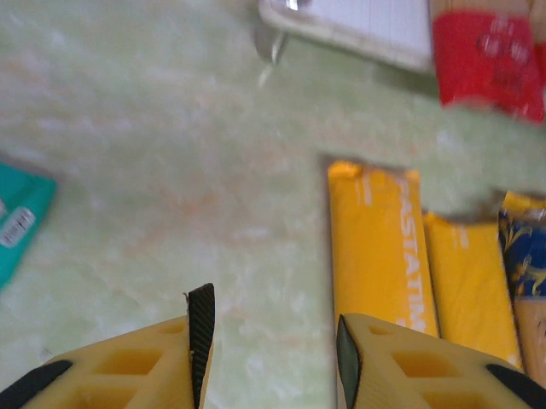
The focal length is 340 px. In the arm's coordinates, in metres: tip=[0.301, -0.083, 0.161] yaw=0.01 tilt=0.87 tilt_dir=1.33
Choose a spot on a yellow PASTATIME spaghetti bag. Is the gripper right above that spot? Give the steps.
Yellow PASTATIME spaghetti bag: at (381, 276)
Going straight down, the gripper lands at: (215, 312)
Error right in the image ≈ 0.111 m
Error up in the image ≈ 0.026 m
Image right, in the arm's axes = (cos(yaw), sin(yaw)) = (cos(0.01), sin(0.01)) = (1.000, 0.010)
Image up, in the arm's axes = (-sin(yaw), cos(yaw)) = (-0.010, 1.000)
Move = error right * image right + error up * image up = 0.111 * (1.000, 0.010) + 0.026 * (-0.010, 1.000) = (0.111, 0.027) m
Goal = tip + move = (0.301, -0.083) + (0.111, 0.027) = (0.412, -0.056) m
Distance to move = sqrt(0.111^2 + 0.027^2) = 0.114 m
Lined up (within 0.02 m)? 0.114 >= 0.02, so no
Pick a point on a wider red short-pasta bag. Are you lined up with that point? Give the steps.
Wider red short-pasta bag: at (484, 54)
Going straight down, the gripper lands at: (215, 312)
Error right in the image ≈ 0.168 m
Error up in the image ≈ 0.179 m
Image right, in the arm's axes = (cos(yaw), sin(yaw)) = (cos(0.01), sin(0.01)) = (1.000, 0.010)
Image up, in the arm's axes = (-sin(yaw), cos(yaw)) = (-0.010, 1.000)
Move = error right * image right + error up * image up = 0.168 * (1.000, 0.010) + 0.179 * (-0.010, 1.000) = (0.166, 0.181) m
Goal = tip + move = (0.301, -0.083) + (0.166, 0.181) = (0.467, 0.098) m
Distance to move = sqrt(0.166^2 + 0.181^2) = 0.246 m
Lined up (within 0.02 m)? 0.246 >= 0.02, so no
